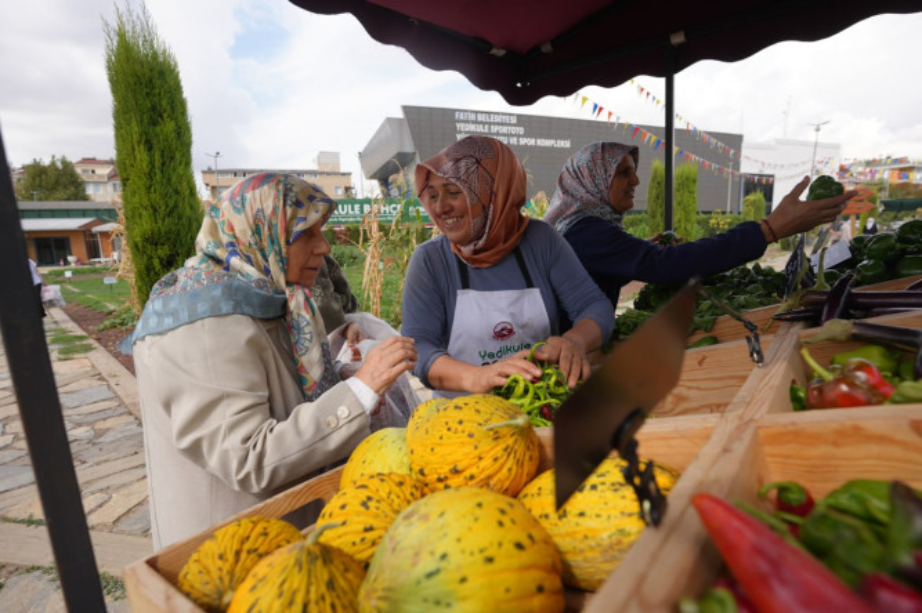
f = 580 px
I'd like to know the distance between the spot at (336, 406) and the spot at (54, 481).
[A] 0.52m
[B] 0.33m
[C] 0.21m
[A]

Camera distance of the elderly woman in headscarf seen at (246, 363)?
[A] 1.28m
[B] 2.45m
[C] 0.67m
[A]

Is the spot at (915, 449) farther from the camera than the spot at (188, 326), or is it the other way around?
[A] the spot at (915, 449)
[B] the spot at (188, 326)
[B]

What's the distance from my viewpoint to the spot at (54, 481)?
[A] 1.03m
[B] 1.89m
[A]

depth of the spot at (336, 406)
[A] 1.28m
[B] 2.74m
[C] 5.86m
[A]

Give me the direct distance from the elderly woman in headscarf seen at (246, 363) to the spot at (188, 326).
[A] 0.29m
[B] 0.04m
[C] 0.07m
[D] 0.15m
[D]

